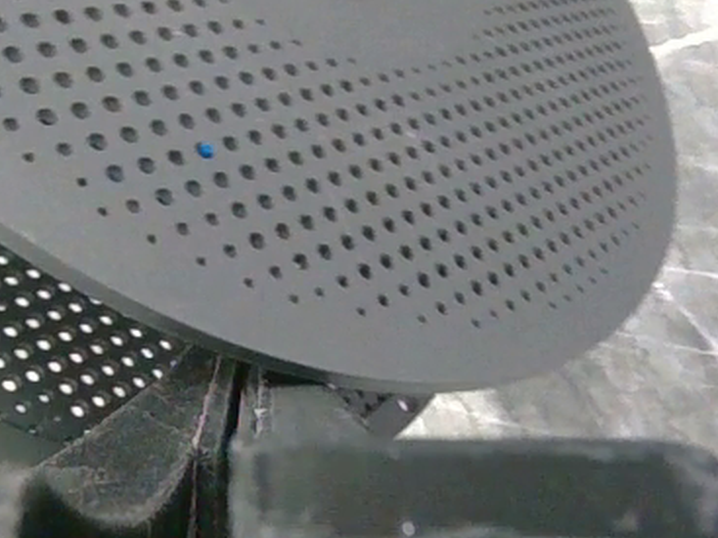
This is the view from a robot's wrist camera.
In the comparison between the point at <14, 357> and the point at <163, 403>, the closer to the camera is the point at <163, 403>.
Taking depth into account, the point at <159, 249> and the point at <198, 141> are two centimetres apart.
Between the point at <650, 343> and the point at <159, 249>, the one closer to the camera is the point at <159, 249>.
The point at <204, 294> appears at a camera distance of ten centimetres.
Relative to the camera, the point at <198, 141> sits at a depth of eleven centimetres.
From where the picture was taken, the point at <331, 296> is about twelve centimetres away.
